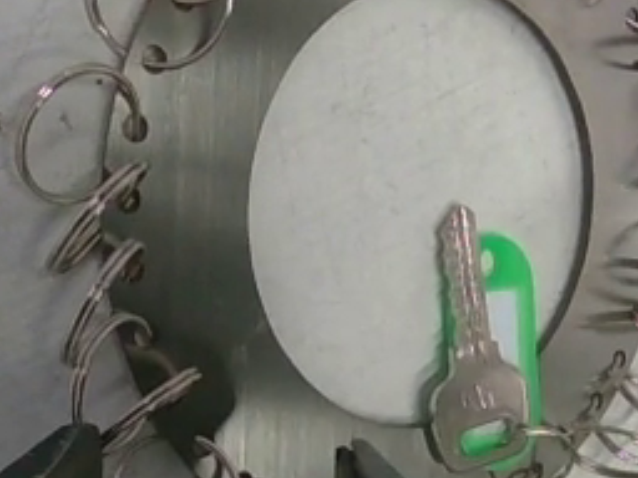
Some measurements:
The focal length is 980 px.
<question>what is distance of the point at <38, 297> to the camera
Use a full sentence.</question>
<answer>The depth at the point at <38, 297> is 15.3 cm.</answer>
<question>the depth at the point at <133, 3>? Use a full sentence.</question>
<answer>The distance from the camera to the point at <133, 3> comes out to 16.0 cm.</answer>
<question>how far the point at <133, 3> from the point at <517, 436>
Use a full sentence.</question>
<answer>Going straight from the point at <133, 3> to the point at <517, 436> covers 11.8 cm.</answer>
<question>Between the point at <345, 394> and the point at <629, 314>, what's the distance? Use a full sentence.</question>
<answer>Taking depth into account, the point at <345, 394> and the point at <629, 314> are 8.0 cm apart.</answer>
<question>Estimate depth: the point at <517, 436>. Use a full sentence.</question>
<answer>From the lens, the point at <517, 436> is about 20.9 cm away.</answer>
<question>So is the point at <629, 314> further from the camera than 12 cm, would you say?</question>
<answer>Yes.</answer>
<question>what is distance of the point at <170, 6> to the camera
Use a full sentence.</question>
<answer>Looking through the camera, the point at <170, 6> is about 16.3 cm away.</answer>
